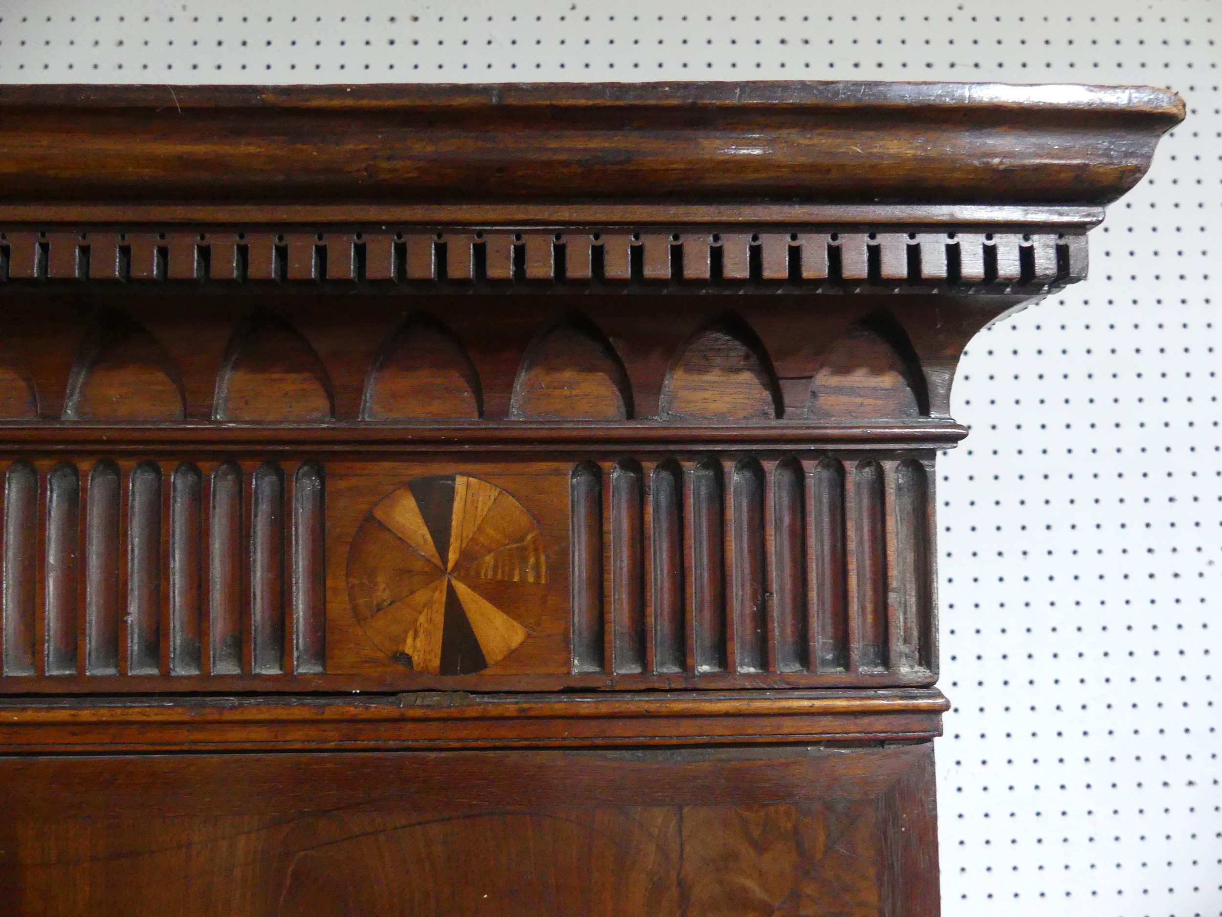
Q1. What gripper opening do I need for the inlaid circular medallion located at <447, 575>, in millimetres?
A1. about 85 millimetres

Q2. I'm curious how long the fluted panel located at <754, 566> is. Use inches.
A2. about 6.1 inches

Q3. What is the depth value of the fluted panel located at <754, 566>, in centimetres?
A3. about 46.0 centimetres

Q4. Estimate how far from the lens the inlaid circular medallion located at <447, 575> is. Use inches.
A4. about 17.9 inches

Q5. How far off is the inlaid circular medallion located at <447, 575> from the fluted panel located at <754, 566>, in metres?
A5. about 0.132 metres

